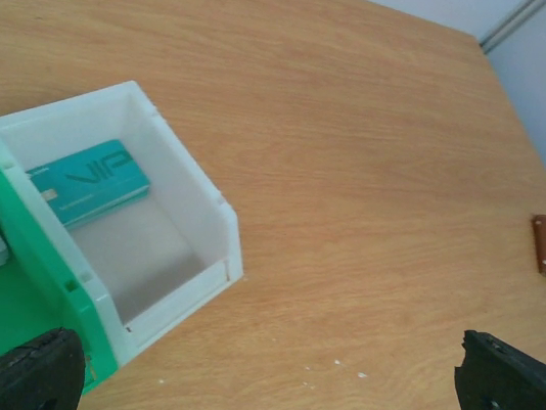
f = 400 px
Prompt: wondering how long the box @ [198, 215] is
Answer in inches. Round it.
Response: 7 in or so.

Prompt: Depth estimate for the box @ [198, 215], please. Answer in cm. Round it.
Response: It's roughly 33 cm from the lens.

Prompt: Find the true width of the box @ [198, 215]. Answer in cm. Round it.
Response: 12 cm, roughly.

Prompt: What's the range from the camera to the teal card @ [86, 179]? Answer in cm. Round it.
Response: Looks like 33 cm.

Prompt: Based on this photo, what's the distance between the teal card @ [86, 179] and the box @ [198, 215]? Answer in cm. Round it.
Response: I'd say 10 cm.

